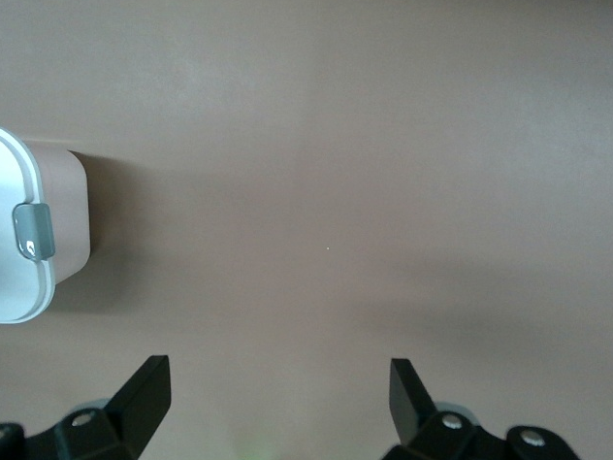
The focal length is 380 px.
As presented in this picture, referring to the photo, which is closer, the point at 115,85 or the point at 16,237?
the point at 16,237

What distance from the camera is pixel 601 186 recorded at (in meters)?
0.53

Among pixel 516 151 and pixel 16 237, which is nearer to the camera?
pixel 16 237

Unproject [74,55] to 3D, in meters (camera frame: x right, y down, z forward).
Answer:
(-0.332, -0.249, 0.534)

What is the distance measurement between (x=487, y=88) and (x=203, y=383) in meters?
0.63

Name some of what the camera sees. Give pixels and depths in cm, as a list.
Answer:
- box [45, 230]: 44.5 cm

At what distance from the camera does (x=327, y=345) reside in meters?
0.60

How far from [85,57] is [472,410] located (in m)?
0.80

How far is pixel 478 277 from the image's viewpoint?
1.842 feet

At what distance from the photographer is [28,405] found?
0.66 meters

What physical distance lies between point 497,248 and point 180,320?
50.3 centimetres

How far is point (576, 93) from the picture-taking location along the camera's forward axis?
1.651ft

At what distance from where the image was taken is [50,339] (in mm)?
628

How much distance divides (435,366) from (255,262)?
33.0 centimetres

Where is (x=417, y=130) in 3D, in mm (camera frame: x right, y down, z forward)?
(156, -140, 526)

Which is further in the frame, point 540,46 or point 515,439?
point 540,46

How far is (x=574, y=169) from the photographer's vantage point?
1.715 feet

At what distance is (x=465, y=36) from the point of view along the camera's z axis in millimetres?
499
